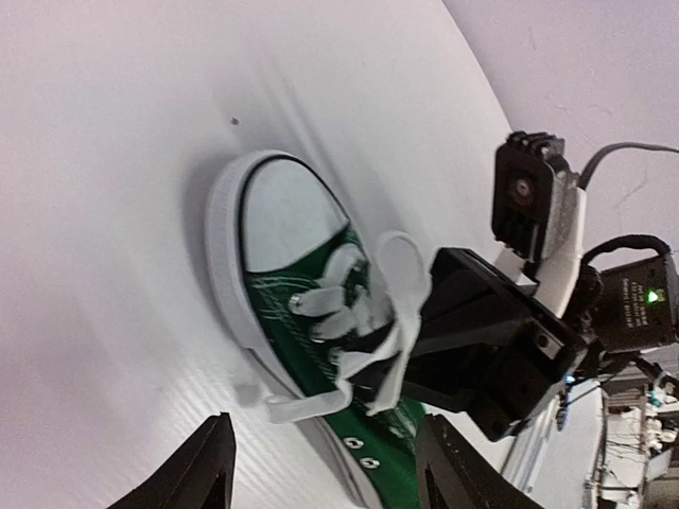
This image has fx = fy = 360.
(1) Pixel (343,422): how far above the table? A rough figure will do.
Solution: ~0.03 m.
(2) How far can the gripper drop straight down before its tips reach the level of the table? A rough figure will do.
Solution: ~0.10 m.
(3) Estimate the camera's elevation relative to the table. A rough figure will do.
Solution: ~0.18 m.
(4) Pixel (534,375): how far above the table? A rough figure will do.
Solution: ~0.11 m.
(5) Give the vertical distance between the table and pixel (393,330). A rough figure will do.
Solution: ~0.08 m.
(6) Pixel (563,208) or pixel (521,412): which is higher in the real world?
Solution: Pixel (563,208).
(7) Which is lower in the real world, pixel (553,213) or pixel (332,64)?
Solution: Pixel (332,64).
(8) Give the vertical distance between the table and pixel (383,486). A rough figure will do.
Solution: ~0.03 m.
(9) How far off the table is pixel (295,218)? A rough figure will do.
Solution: ~0.04 m.
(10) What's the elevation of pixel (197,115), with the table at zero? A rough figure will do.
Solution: ~0.00 m.
